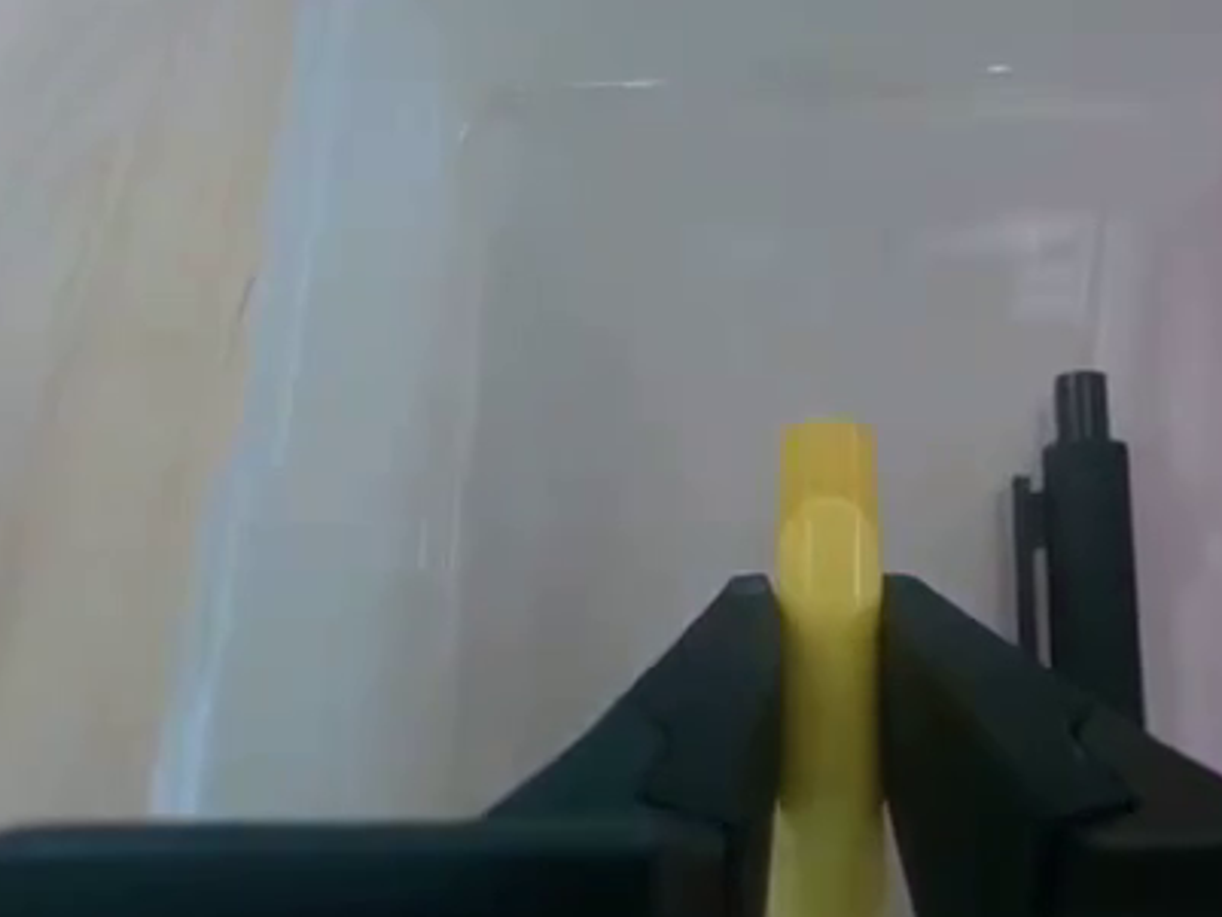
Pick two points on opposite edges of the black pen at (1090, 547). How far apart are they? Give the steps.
True span ≈ 1.4 cm
Edges: (1015, 552), (1131, 545)
Span in the image = √((1131 − 1015)² + (552 − 545)²) = 116 px
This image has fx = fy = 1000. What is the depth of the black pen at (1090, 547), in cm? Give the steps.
Distance = focal length × true span / span in the image = 1000 × 1.4 / 116 = 12.1 cm
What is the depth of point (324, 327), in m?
0.142
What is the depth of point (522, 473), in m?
0.136
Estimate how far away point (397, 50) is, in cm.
15.6
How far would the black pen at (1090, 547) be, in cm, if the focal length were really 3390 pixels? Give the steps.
Distance = focal length × true span / span in the image = 3390 × 1.4 / 116 = 40.9 cm
